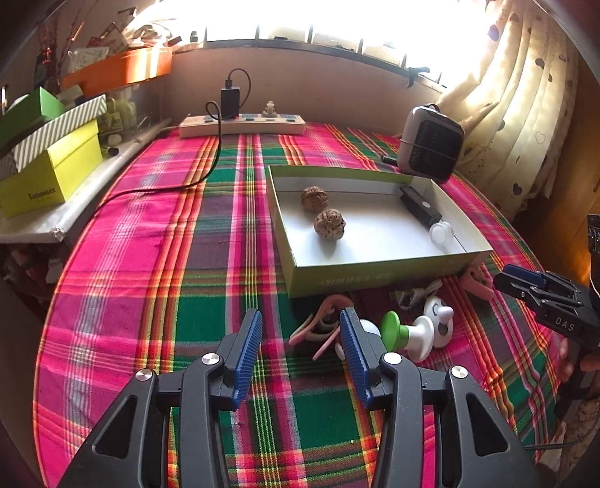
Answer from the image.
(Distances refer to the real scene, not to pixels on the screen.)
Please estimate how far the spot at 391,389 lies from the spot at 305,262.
My estimate is 137 millimeters.
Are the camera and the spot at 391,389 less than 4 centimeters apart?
No.
